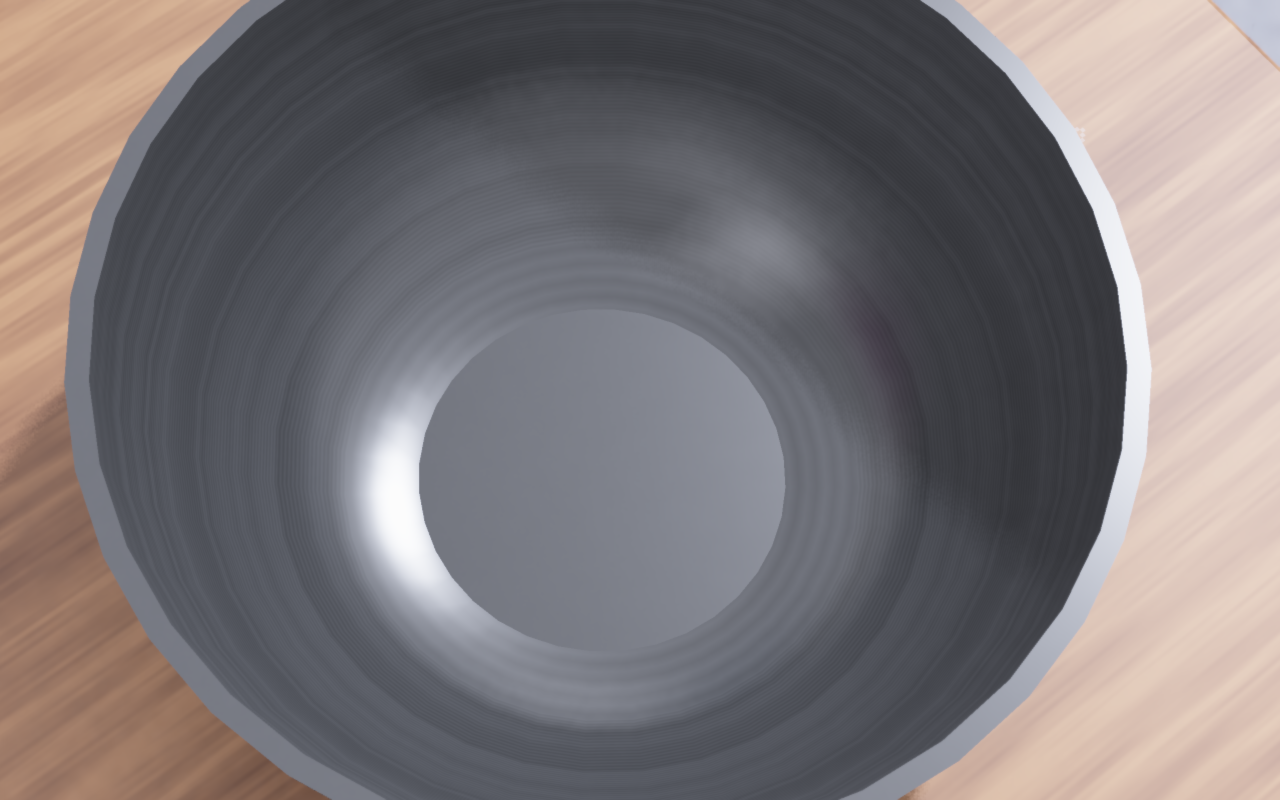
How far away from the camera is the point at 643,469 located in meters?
0.337

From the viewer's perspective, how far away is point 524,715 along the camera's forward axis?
0.319 metres

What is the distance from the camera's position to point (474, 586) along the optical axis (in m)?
0.329

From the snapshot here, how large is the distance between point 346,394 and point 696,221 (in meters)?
0.058

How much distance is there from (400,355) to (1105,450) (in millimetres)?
106

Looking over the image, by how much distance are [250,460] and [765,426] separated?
2.95 inches

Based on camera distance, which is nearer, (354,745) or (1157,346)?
(354,745)

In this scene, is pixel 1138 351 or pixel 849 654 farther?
pixel 849 654

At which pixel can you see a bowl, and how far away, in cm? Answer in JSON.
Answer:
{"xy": [608, 392], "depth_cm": 34.2}

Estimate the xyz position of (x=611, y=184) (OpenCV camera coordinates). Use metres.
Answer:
(-0.004, -0.032, 0.347)

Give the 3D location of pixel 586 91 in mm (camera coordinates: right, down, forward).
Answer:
(-8, -45, 341)

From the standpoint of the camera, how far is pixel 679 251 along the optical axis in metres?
0.349

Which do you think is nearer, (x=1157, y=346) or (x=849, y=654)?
(x=849, y=654)

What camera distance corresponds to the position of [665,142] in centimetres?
34.4

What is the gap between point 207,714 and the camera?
32.4 centimetres

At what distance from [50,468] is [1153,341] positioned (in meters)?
0.165

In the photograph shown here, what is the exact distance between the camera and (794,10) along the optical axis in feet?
1.072

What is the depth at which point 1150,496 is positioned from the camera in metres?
0.343
